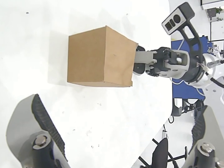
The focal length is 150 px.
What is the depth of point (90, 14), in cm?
28.9
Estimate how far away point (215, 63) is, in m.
0.295
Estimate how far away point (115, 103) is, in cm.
38.3
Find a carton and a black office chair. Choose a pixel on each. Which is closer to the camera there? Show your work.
Carton: at (100, 59), depth ≈ 21.7 cm
Black office chair: at (162, 160), depth ≈ 161.5 cm
Depths: 21.7 < 161.5
Answer: carton
